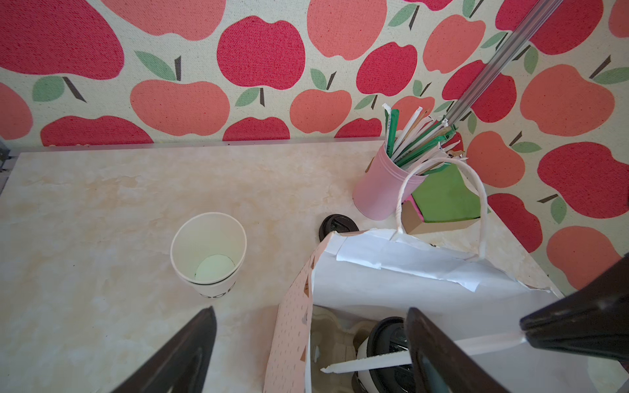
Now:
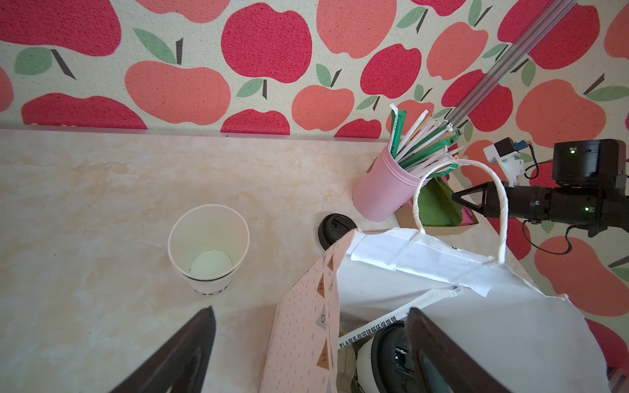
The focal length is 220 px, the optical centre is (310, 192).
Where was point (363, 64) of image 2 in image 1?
[358, 65]
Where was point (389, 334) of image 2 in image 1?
[384, 330]
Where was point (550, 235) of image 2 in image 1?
[562, 226]
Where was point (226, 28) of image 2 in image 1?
[220, 42]
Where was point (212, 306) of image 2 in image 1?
[213, 307]
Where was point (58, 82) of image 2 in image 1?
[71, 106]
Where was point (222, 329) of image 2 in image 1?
[227, 330]
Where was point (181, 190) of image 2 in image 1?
[186, 199]
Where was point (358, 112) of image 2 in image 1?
[356, 112]
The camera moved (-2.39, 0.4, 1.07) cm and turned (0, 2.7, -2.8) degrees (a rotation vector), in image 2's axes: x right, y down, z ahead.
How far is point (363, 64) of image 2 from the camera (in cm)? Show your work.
In image 1: (358, 65)
Lens distortion: small, but non-square pixels can throw off triangulation
Depth: about 51.4 cm
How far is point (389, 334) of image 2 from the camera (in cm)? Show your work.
In image 1: (384, 330)
Lens distortion: small, but non-square pixels can throw off triangulation
Depth: about 26.3 cm
